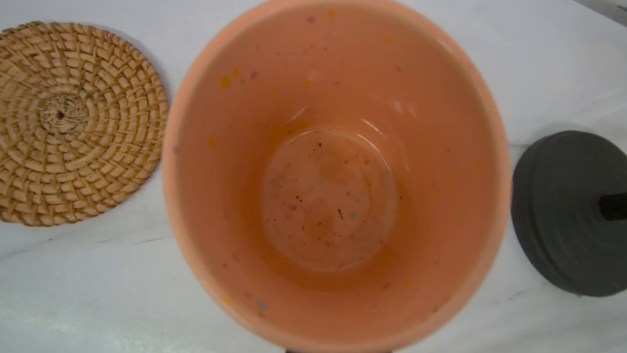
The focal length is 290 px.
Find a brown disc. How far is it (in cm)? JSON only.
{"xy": [50, 108], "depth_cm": 15.7}
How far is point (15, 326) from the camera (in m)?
0.142
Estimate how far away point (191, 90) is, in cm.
6.1
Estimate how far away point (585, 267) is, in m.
0.197
